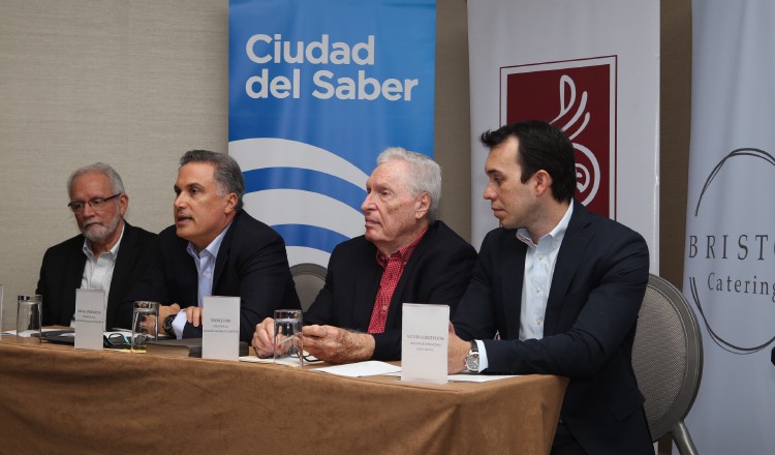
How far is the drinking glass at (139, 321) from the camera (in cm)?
241.4
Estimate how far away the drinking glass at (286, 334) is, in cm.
221.3
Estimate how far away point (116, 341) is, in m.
2.475
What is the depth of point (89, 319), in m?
2.414
